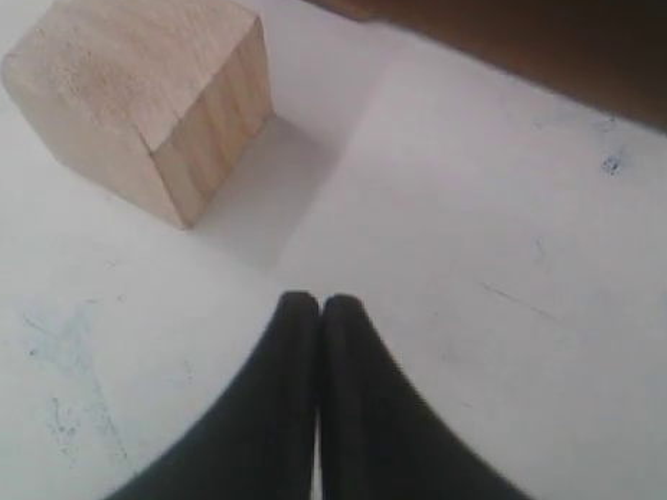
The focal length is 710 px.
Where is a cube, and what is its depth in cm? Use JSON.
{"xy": [139, 78], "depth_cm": 22.0}
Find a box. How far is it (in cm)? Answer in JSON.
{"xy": [612, 6], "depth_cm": 30.7}
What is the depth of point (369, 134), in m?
0.28
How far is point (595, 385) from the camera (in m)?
0.24
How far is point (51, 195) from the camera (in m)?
0.27
